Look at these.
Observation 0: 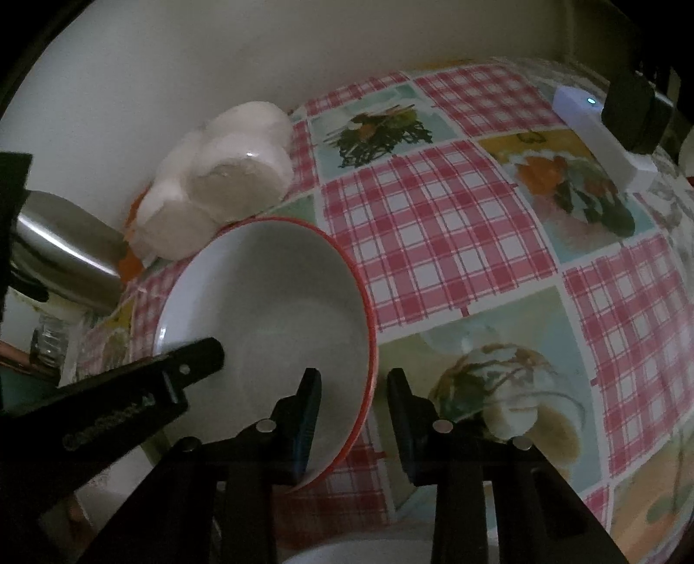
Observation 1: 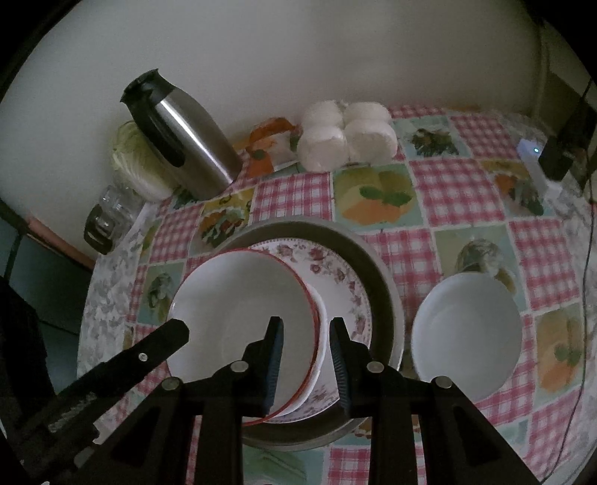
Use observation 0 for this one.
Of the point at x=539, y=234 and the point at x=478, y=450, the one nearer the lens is the point at x=478, y=450.
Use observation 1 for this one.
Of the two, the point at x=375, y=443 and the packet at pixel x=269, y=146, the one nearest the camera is the point at x=375, y=443.
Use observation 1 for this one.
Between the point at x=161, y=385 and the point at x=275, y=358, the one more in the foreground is the point at x=161, y=385.
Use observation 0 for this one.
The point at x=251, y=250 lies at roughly 11.8cm from the camera.
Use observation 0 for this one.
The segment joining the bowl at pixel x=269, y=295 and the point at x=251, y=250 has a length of 3.0cm.
